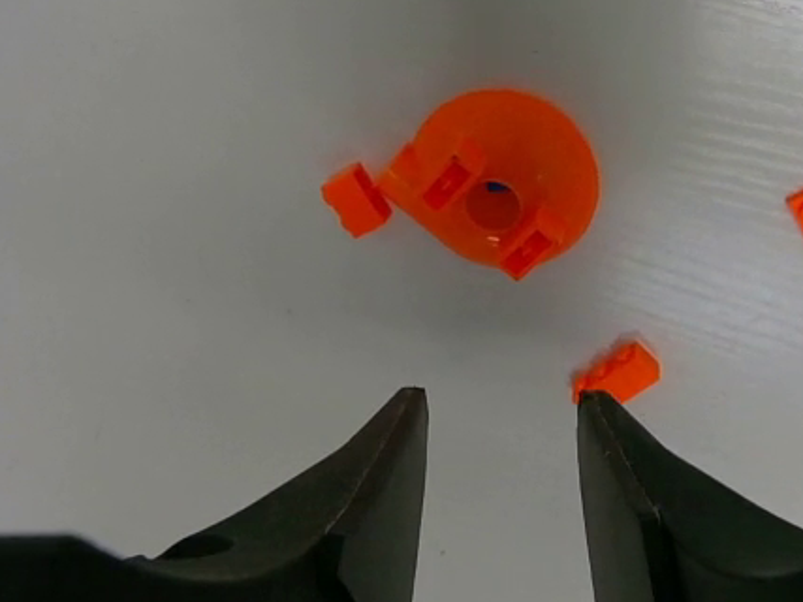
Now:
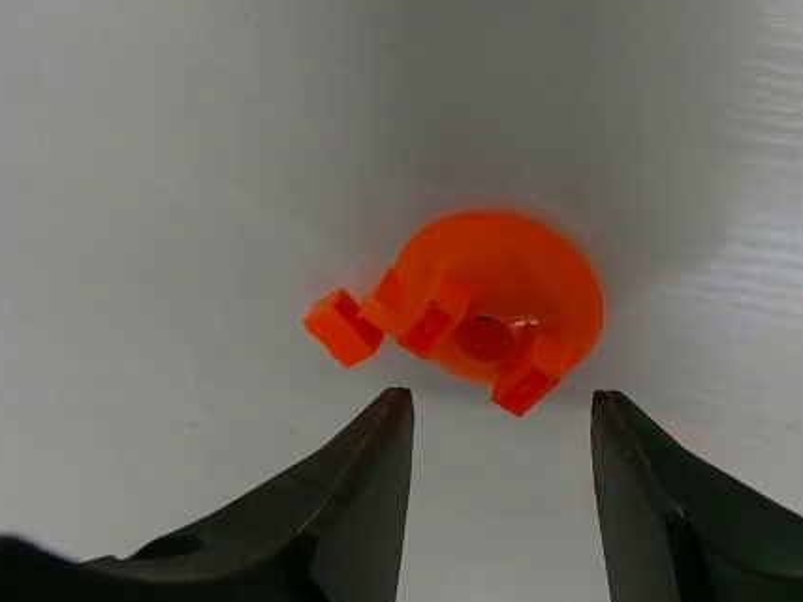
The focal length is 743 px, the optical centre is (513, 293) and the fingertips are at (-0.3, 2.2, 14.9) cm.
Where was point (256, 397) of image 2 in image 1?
[260, 272]
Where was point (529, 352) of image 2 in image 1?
[533, 218]
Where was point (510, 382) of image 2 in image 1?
[513, 246]
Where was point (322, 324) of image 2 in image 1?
[337, 193]
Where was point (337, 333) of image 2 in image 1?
[351, 203]
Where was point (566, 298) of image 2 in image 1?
[569, 171]
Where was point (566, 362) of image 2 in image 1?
[564, 232]
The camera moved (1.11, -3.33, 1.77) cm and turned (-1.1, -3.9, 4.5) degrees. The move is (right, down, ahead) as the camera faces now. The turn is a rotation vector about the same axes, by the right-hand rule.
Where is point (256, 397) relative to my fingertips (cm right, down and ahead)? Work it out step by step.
Same point in image 1: (260, 272)
Lens distortion: small
With the camera's turn undone = (260, 272) rotated by (1.1, 3.9, -4.5) degrees = (314, 276)
Shift in y = 276 - 397 = -121 px
Pixels from centre = 276 - 293 = -17 px
Depth = (focal length * move down - pixels from centre * move ahead) / shift = (743 * (-3.33) - (-17) * 1.77) / (-121) = (-2474.19 - (-30.09)) / (-121) = -2444.1 / (-121) = 20.2 cm
Right of the camera = (x - centre x) * depth / focal length = (256 - 513) * 20.2 / 743 = -7.0 cm
Down from the camera = (y - centre y) * depth / focal length = (397 - 293) * 20.2 / 743 = 2.8 cm
Offset = (right, down, depth) - fingertips = (-7.0, 2.8, 20.2) - (-0.3, 2.2, 14.9) = (-6.7, 0.6, 5.3) cm
Between the fingers? no
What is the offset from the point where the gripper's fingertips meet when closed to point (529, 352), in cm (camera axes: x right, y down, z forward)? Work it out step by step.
Same point in image 1: (533, 218)
Lens distortion: small
With the camera's turn undone = (533, 218) rotated by (1.1, 3.9, -4.5) degrees = (577, 200)
Shift in y = 200 - 352 = -152 px
Pixels from centre = 200 - 293 = -93 px
Depth = (focal length * move down - pixels from centre * move ahead) / shift = (743 * (-3.33) - (-93) * 1.77) / (-152) = (-2474.19 - (-164.61)) / (-152) = -2309.58 / (-152) = 15.2 cm
Right of the camera = (x - centre x) * depth / focal length = (529 - 513) * 15.2 / 743 = 0.3 cm
Down from the camera = (y - centre y) * depth / focal length = (352 - 293) * 15.2 / 743 = 1.2 cm
Offset = (right, down, depth) - fingertips = (0.3, 1.2, 15.2) - (-0.3, 2.2, 14.9) = (0.6, -1.0, 0.3) cm
Between the fingers? maybe
